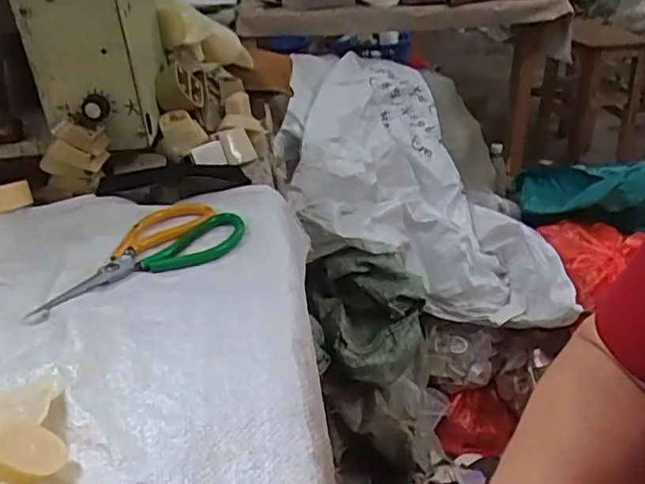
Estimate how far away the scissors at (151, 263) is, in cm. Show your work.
Edges: (26, 315), (239, 243)
Actual span across the view ≈ 19.7 cm
Span in pixels = √((239 − 26)² + (315 − 243)²) = 225 px
Focal length ≈ 610 px
Distance = focal length × actual span ÷ span in pixels = 610 × 19.7 ÷ 225 = 53.4 cm
